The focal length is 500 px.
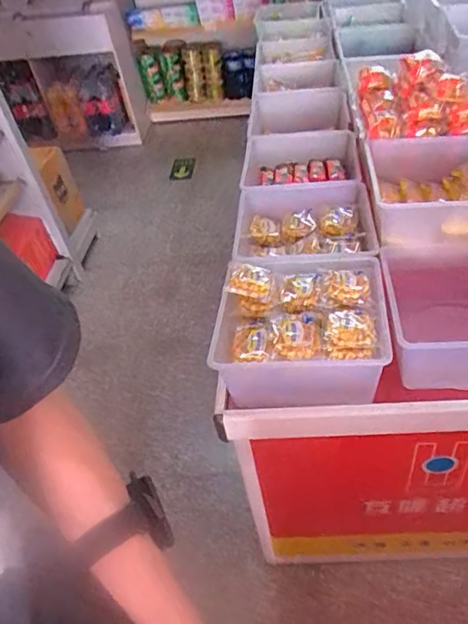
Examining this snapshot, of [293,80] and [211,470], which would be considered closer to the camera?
[211,470]

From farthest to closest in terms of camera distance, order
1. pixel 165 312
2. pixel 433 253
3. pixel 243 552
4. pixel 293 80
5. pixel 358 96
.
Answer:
pixel 165 312, pixel 293 80, pixel 243 552, pixel 358 96, pixel 433 253

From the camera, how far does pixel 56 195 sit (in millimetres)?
2423

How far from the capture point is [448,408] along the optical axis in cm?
80.7

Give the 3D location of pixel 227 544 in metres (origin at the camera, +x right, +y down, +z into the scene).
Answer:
(-0.017, 0.696, 1.412)

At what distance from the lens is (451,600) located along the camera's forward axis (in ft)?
3.869

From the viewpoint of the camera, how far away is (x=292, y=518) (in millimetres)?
1147

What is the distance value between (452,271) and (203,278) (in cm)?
148.0

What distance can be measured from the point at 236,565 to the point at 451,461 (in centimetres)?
74.9

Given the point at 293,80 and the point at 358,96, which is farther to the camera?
the point at 293,80

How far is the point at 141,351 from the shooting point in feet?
6.882

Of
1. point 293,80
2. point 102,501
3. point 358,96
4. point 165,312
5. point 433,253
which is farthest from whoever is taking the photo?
point 165,312

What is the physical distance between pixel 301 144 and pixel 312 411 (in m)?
0.872

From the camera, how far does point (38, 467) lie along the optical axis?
1.334ft

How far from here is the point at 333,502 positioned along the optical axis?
109.0cm

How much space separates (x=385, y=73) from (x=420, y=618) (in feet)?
4.492

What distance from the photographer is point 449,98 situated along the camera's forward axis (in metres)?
1.112

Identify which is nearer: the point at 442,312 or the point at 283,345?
the point at 283,345

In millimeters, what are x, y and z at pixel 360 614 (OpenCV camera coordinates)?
(337, 811, 1211)

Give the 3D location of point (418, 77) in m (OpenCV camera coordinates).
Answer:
(0.421, -0.520, 1.144)

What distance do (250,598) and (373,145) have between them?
121.6cm

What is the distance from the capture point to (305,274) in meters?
0.962

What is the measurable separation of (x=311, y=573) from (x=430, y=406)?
2.491ft
